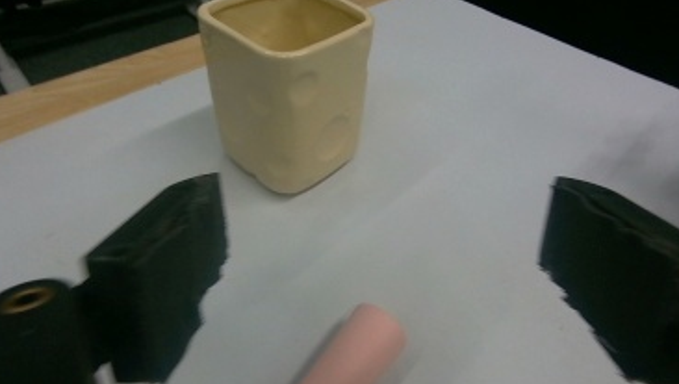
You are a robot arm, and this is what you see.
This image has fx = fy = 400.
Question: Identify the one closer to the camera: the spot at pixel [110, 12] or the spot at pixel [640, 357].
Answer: the spot at pixel [640, 357]

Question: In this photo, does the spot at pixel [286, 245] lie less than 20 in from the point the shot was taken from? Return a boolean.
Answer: true

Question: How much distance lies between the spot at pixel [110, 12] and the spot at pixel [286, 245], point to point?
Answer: 77.0 in

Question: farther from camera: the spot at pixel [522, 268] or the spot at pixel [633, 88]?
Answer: the spot at pixel [633, 88]

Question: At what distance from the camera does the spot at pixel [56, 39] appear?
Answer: 61.4 in

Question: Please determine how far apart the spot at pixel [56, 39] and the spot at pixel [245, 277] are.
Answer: 70.9 in

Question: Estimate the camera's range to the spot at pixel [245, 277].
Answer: 9.4 in

